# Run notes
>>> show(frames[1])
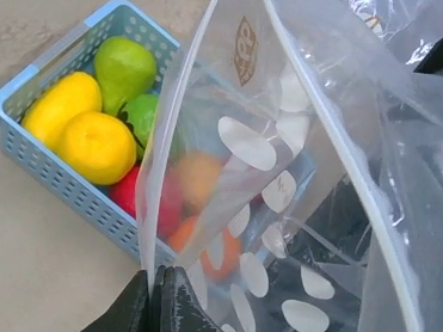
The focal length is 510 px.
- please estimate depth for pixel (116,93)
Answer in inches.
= 22.4
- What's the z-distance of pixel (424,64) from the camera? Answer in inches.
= 10.3
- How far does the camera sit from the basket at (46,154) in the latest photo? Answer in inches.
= 18.1
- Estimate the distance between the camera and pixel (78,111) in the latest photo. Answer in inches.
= 20.5
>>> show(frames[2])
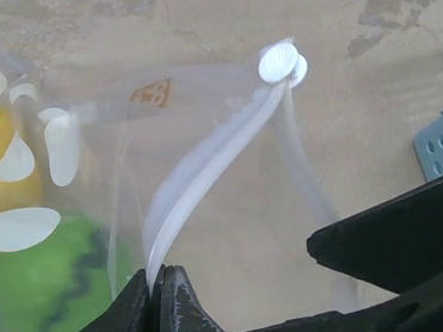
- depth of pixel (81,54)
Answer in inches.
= 14.3
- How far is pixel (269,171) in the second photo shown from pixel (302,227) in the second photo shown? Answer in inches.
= 1.8
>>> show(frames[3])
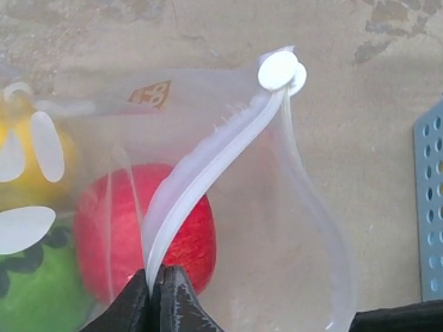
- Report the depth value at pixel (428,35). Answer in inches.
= 16.1
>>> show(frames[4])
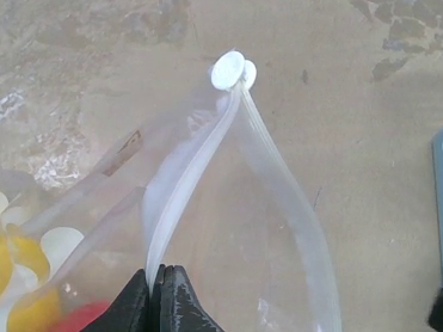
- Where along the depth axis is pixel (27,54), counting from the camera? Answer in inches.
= 15.0
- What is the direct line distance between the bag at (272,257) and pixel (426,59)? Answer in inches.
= 7.9
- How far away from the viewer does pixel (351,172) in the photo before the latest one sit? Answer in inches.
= 14.7
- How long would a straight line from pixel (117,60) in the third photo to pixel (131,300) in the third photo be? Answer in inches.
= 11.2
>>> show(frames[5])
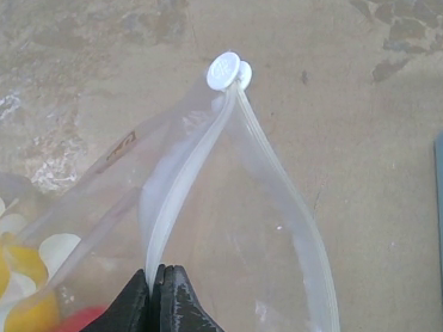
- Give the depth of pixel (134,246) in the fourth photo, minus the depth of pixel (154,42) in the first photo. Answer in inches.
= -10.1
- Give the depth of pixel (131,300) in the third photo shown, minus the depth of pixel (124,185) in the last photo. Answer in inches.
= -9.5
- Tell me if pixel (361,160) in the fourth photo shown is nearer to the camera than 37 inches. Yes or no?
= Yes
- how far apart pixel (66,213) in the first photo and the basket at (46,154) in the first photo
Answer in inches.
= 3.6
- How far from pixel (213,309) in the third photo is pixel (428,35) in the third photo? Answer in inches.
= 10.5
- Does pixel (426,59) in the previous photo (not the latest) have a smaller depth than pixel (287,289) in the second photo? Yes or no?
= No
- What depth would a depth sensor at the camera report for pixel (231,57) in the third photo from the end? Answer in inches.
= 15.0
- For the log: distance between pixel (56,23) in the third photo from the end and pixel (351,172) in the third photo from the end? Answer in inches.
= 9.4
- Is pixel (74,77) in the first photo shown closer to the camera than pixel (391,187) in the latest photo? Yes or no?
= No
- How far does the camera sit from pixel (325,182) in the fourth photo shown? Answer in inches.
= 14.8
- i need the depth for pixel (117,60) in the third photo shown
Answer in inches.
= 14.5
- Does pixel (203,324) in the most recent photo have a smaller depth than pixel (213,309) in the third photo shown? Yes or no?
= Yes
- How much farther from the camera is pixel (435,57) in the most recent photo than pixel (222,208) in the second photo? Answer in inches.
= 2.3
